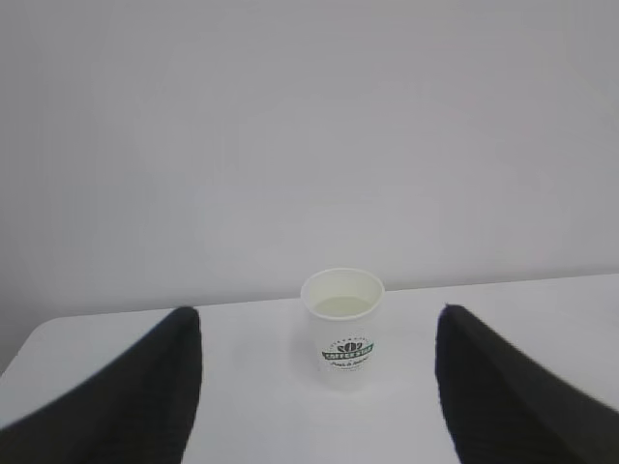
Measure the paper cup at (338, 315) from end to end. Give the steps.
Real size ≈ 12.7 cm
Endpoints: (329, 383), (345, 268)
Size in the image = √((345 − 329)² + (383 − 268)²) = 116 px
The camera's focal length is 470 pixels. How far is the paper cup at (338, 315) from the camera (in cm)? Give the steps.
Depth = focal length × real size / size in the image = 470 × 12.7 / 116 = 51.5 cm
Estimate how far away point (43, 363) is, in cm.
59.6
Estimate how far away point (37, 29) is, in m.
0.499
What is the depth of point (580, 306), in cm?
62.3
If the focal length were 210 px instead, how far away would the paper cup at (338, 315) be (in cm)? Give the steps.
Depth = focal length × real size / size in the image = 210 × 12.7 / 116 = 23.0 cm
